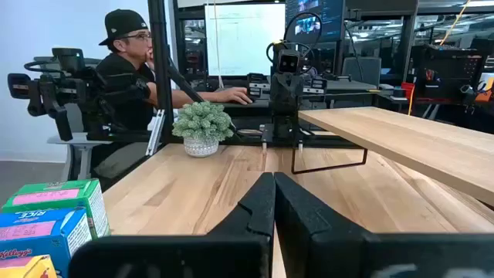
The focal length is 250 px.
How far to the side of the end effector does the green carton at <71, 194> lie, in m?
0.197 m to the left
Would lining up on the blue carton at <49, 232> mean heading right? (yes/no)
no
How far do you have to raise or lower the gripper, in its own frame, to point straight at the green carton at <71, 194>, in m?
0.087 m down
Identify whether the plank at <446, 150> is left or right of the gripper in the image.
right
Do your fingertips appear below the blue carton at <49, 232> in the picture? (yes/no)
no
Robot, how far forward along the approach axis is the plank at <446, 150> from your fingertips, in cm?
18.0 cm
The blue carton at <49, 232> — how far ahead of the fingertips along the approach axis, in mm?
63 mm
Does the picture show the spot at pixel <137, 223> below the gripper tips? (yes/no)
yes
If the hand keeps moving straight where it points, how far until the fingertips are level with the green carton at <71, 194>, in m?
0.124 m
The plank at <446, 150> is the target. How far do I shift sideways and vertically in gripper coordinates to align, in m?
0.223 m to the right, 0.062 m down
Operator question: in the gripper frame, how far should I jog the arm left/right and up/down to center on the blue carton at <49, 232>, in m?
0.172 m to the left, 0.083 m down
